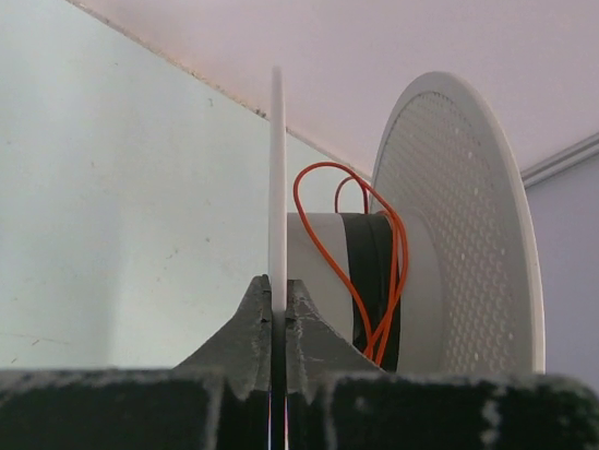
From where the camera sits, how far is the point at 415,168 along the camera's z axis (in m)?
0.198

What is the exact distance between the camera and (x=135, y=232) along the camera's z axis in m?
0.464

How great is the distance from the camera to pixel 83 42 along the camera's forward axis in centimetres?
52.7

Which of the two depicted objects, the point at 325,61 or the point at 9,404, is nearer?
the point at 9,404

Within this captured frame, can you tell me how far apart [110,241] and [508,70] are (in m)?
0.623

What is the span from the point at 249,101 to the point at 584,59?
0.509 m

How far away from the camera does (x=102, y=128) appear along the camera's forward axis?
49.2 cm

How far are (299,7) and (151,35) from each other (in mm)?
200

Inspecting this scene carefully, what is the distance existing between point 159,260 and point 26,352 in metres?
0.153

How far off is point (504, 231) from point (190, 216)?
1.420 ft

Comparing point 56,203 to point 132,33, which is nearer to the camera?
point 56,203

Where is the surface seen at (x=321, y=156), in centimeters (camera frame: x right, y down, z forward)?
(3.6, -11.4, 79.3)

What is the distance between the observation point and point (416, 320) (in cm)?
17.0

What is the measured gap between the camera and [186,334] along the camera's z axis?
17.83 inches

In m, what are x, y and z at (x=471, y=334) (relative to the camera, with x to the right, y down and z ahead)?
(0.053, 0.034, 0.146)

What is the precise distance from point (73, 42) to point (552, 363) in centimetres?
87.3

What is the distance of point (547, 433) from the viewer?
0.032m

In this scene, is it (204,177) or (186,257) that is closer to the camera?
(186,257)

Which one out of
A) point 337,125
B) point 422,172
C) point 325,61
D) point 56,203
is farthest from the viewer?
point 337,125

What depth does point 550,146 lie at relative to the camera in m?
0.886

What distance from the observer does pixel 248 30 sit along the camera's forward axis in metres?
0.622

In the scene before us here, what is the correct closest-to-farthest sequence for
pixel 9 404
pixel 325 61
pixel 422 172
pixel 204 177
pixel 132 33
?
1. pixel 9 404
2. pixel 422 172
3. pixel 204 177
4. pixel 132 33
5. pixel 325 61

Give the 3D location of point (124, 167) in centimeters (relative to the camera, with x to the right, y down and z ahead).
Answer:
(-18.5, -6.0, 49.1)
